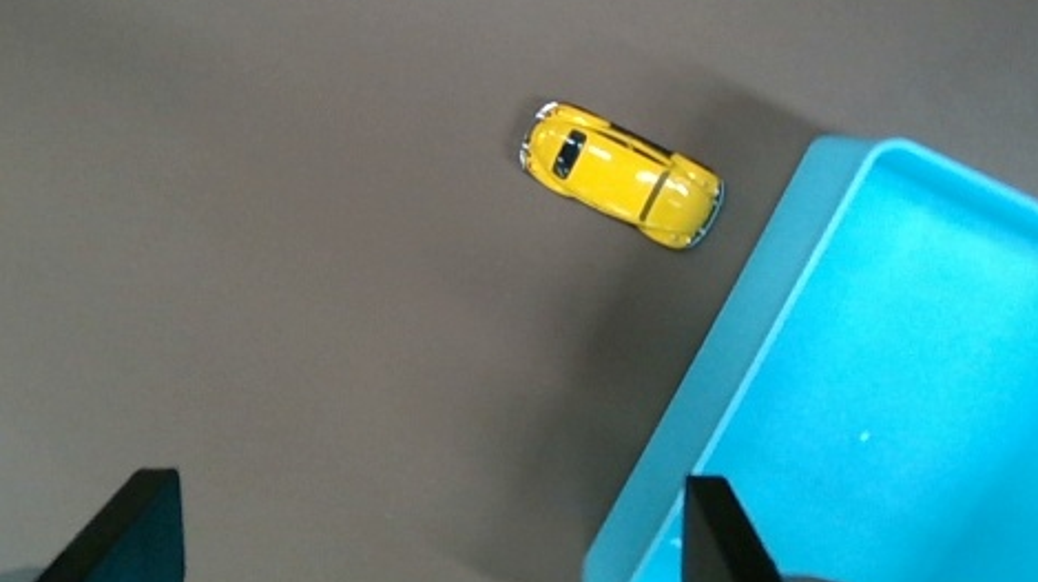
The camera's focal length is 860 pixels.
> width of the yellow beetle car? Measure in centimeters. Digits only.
4.3
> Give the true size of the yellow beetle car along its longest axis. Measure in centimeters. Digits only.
10.9
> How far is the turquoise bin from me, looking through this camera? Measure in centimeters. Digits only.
48.9
